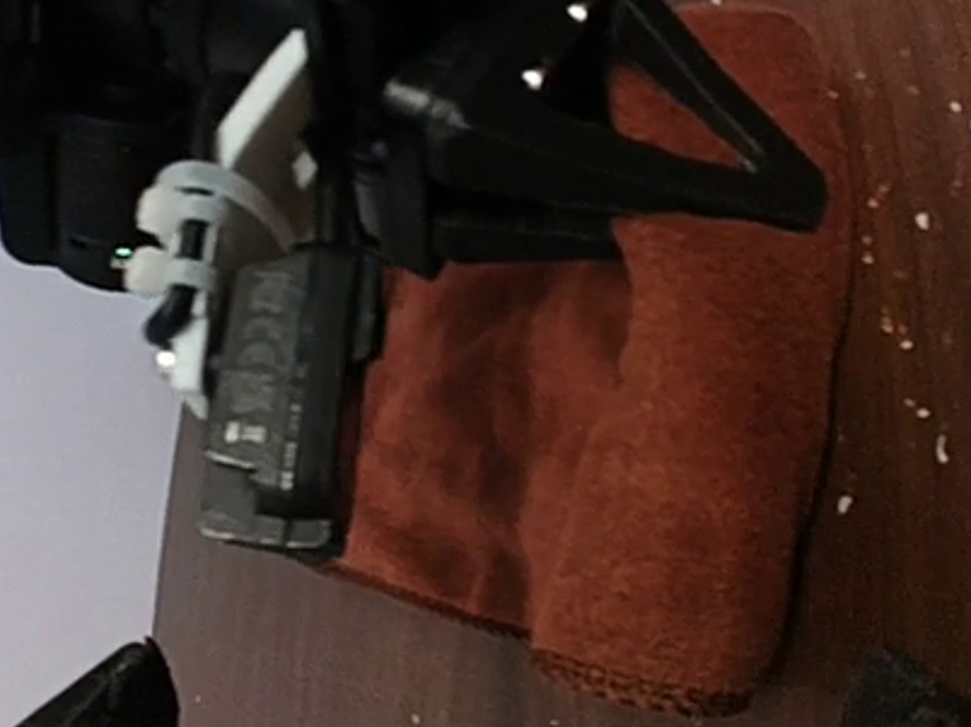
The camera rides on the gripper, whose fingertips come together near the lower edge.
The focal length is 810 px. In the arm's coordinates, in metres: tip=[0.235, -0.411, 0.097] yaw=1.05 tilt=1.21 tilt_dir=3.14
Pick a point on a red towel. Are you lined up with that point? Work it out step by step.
Red towel: at (699, 344)
Where the gripper would land, going straight down: (852, 687)
Error right in the picture ≈ 0.001 m
Error up in the picture ≈ 0.063 m
Picture right, in the arm's axes = (cos(yaw), sin(yaw)) = (cos(1.05), sin(1.05)) = (0.498, 0.867)
Picture up, in the arm's axes = (-sin(yaw), cos(yaw)) = (-0.867, 0.498)
Move = error right × picture right + error up × picture up = 0.001 × (0.498, 0.867) + 0.063 × (-0.867, 0.498) = (-0.054, 0.032) m
Target = tip + move = (0.235, -0.411) + (-0.054, 0.032) = (0.181, -0.379) m
Length of the move = √((-0.054)² + 0.032²) = 0.063 m
Lined up (within 0.02 m)? 0.063 ≥ 0.02, so no
